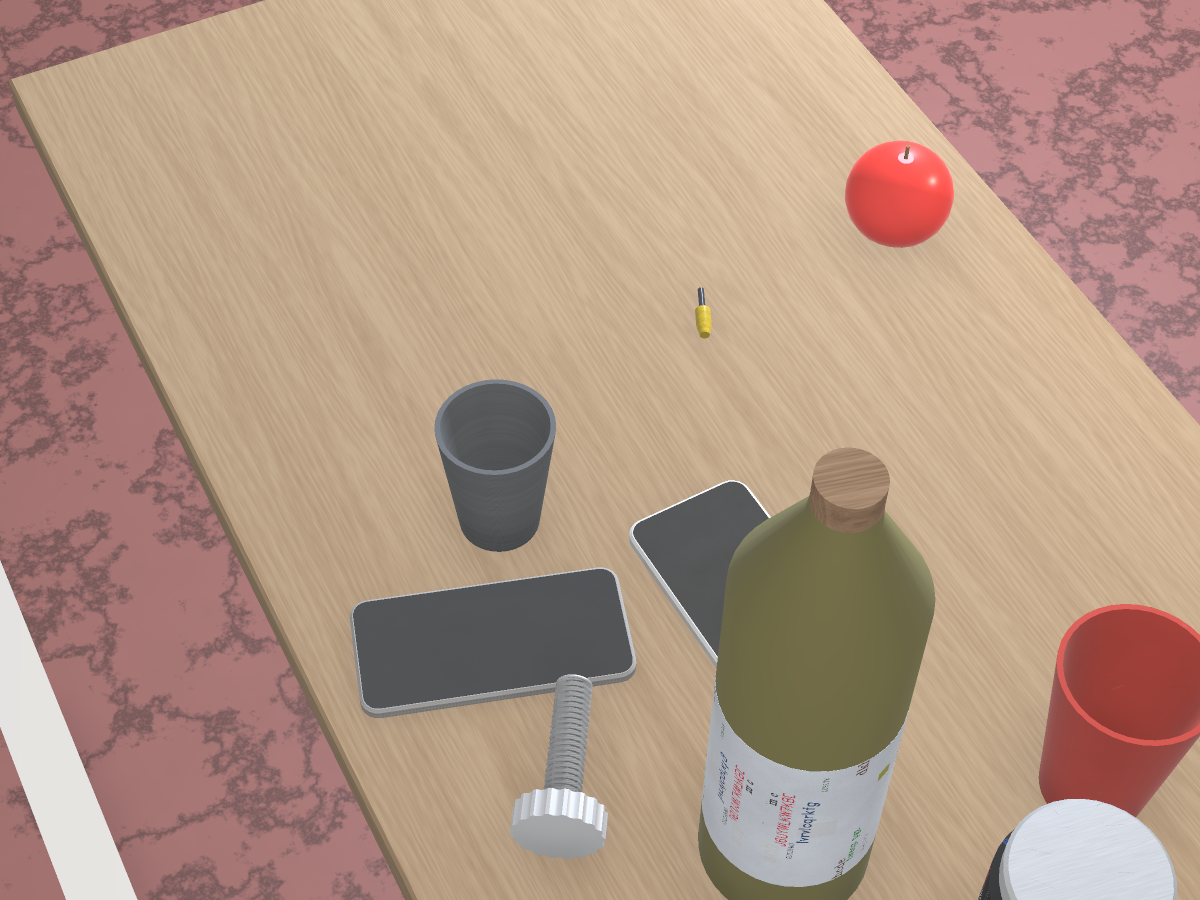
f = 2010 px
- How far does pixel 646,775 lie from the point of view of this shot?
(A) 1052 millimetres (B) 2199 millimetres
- (A) 1052 millimetres
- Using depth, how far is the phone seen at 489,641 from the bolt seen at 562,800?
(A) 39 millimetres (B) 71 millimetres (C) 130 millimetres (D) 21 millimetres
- (C) 130 millimetres
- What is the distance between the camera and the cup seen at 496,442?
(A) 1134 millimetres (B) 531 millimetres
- (A) 1134 millimetres
